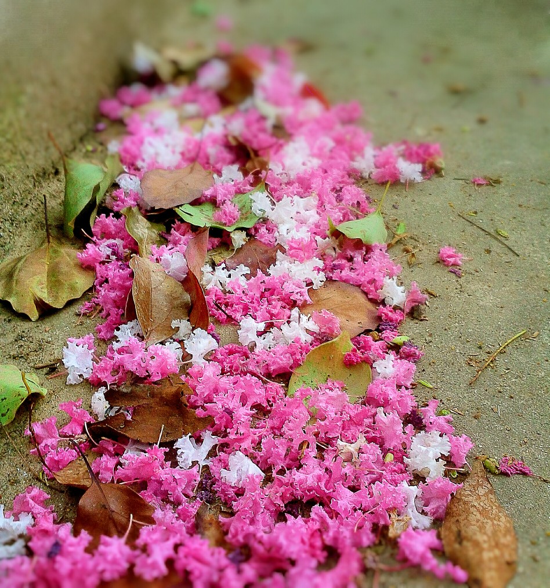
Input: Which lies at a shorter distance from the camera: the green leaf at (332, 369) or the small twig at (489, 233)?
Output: the green leaf
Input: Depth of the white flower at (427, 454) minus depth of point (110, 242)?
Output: -3 inches
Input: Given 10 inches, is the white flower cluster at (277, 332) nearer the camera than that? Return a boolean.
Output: false
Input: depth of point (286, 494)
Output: 14 inches
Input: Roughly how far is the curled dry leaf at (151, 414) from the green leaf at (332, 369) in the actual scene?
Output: 4 inches
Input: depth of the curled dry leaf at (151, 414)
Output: 15 inches
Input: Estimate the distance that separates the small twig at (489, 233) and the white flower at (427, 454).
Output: 6 inches
